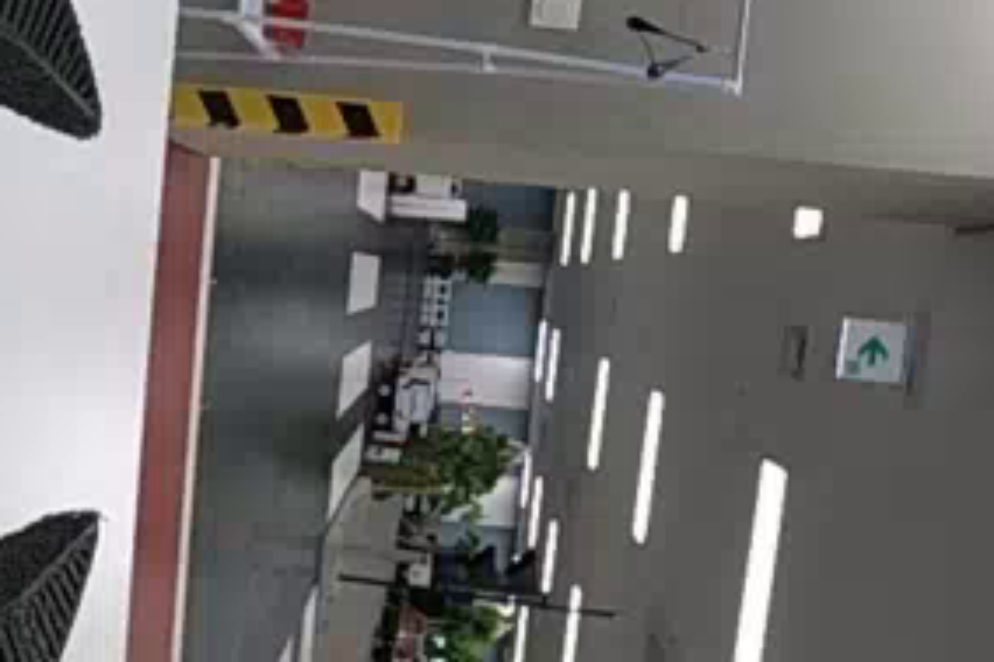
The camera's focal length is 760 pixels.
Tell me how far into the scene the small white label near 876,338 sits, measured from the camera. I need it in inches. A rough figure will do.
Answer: 108 inches
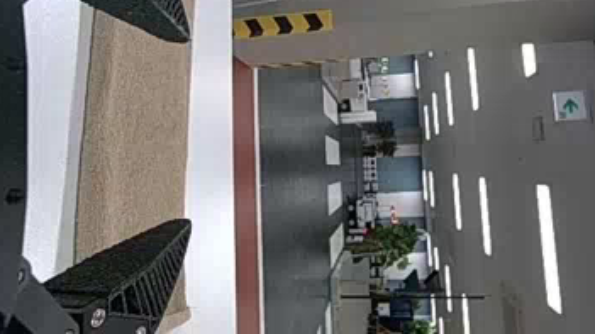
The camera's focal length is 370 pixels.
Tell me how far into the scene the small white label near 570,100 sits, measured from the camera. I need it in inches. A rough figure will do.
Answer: 111 inches
